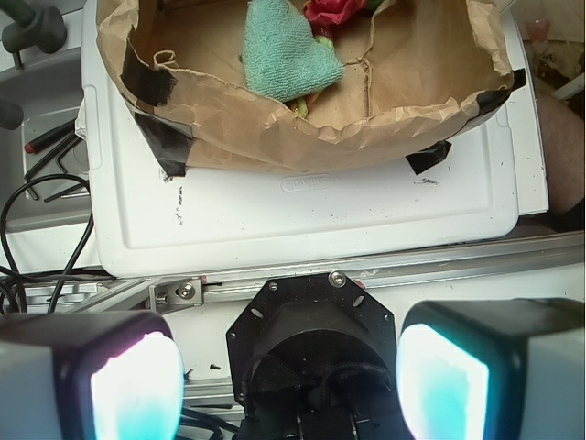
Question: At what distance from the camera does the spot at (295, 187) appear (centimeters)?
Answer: I'd estimate 29.2 centimeters.

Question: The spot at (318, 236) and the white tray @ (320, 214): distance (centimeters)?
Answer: Somewhere around 2.0 centimeters.

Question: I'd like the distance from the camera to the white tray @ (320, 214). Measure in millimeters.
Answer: Depth: 291 millimeters.

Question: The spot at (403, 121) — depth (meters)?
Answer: 0.166 meters or so.

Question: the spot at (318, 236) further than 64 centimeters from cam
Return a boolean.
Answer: False

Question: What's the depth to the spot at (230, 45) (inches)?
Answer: Depth: 11.3 inches.

